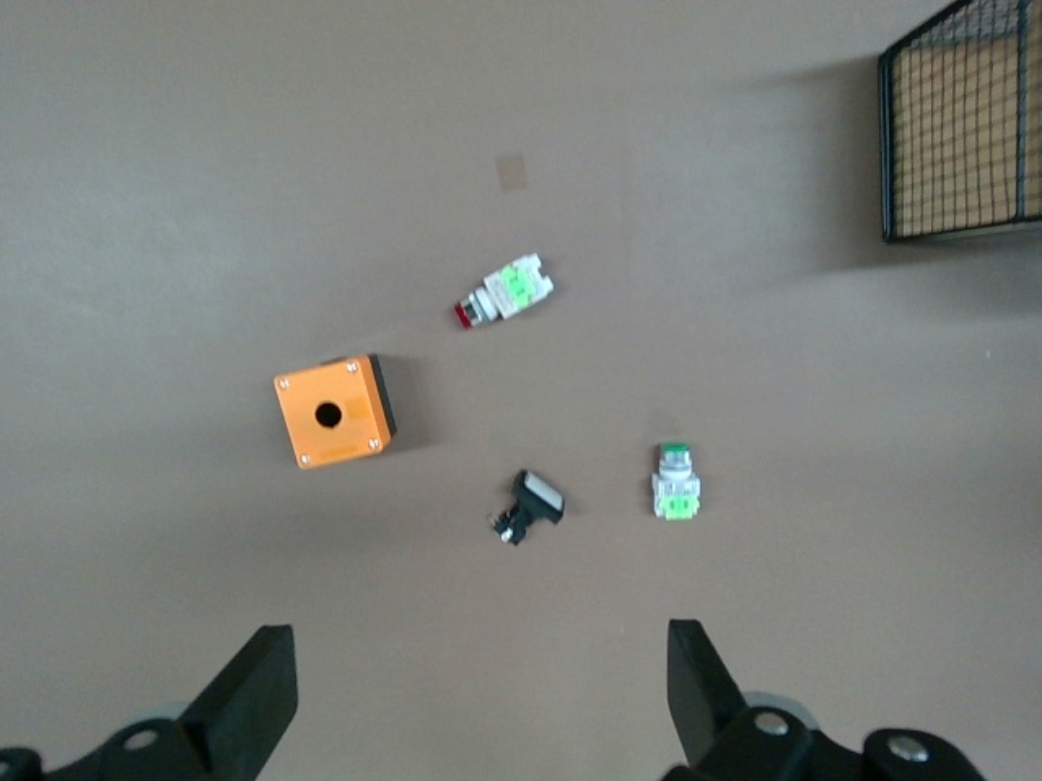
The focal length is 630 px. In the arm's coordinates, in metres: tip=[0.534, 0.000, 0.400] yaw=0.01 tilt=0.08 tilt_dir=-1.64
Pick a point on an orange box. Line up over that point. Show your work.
Orange box: at (334, 402)
Where the gripper would land: (517, 389)
Offset right in the picture ≈ -0.145 m
Offset up in the picture ≈ 0.002 m
Picture right, in the arm's axes = (cos(yaw), sin(yaw)) = (cos(0.01), sin(0.01)) = (1.000, 0.010)
Picture up, in the arm's axes = (-sin(yaw), cos(yaw)) = (-0.010, 1.000)
Move = offset right × picture right + offset up × picture up = -0.145 × (1.000, 0.010) + 0.002 × (-0.010, 1.000) = (-0.145, 0.001) m
New position = tip + move = (0.534, 0.000) + (-0.145, 0.001) = (0.389, 0.001) m
Distance to move = √((-0.145)² + 0.001²) = 0.145 m
Lined up before the move (within 0.02 m)? 0.145 ≥ 0.02, so no
